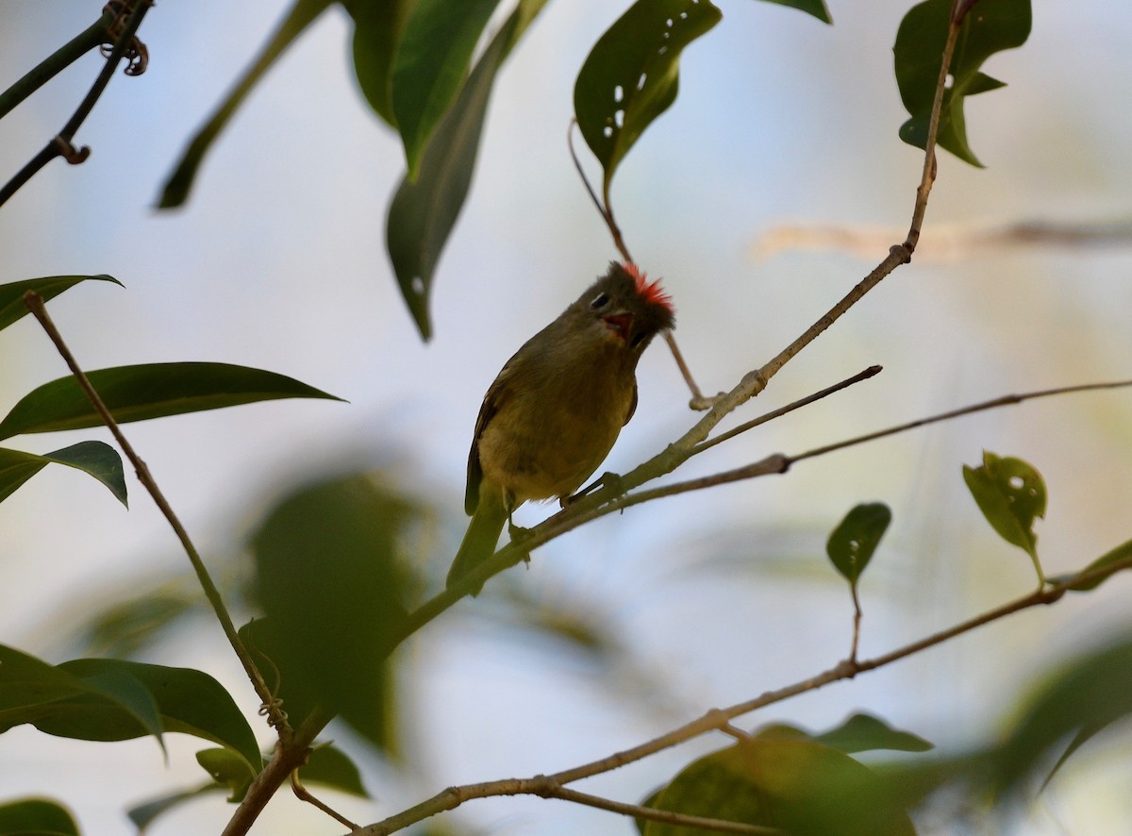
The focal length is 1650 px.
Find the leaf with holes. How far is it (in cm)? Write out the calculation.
Location: (1008, 498)
Edges: (983, 451), (1037, 559)
Apparent size = sqrt((1037 - 983)^2 + (559 - 451)^2) = 121 px
Real size: about 3.8 cm
Depth = focal length * real size / apparent size = 1650 * 3.8 / 121 = 51.8 cm
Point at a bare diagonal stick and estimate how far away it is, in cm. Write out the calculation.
Location: (166, 511)
Edges: (30, 290), (289, 735)
Apparent size = sqrt((289 - 30)^2 + (735 - 290)^2) = 515 px
Real size: about 13.5 cm
Depth = focal length * real size / apparent size = 1650 * 13.5 / 515 = 43.3 cm
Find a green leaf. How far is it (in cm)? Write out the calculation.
Location: (334, 600)
Edges: (329, 480), (343, 718)
Apparent size = sqrt((343 - 329)^2 + (718 - 480)^2) = 238 px
Real size: about 4.7 cm
Depth = focal length * real size / apparent size = 1650 * 4.7 / 238 = 32.6 cm
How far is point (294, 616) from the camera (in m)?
0.33
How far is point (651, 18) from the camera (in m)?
0.59
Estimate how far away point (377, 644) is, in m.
0.33
